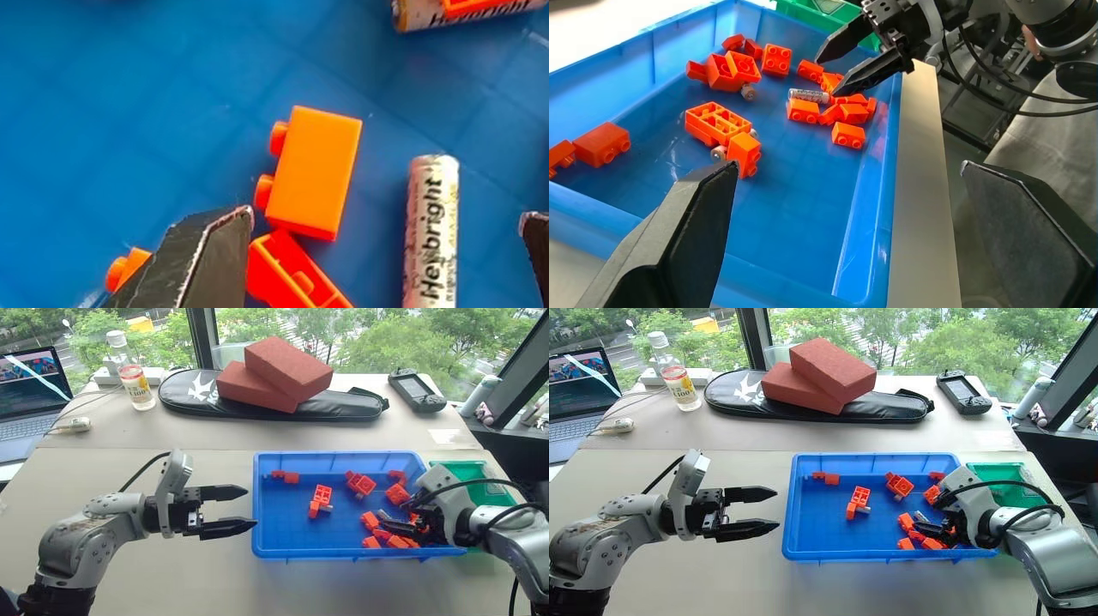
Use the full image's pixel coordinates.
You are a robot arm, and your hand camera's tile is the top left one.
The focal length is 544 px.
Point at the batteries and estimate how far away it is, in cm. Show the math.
Location: (433, 244)
Opposite edges: (406, 244), (458, 246)
Apparent size = sqrt((458 - 406)**2 + (246 - 244)**2) = 52 px
Physical size ~ 1.5 cm
Distance from the camera = focal length * physical size / apparent size = 544 * 1.5 / 52 = 15.7 cm
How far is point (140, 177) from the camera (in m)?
0.166
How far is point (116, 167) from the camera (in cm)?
16.6
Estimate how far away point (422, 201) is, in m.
0.157
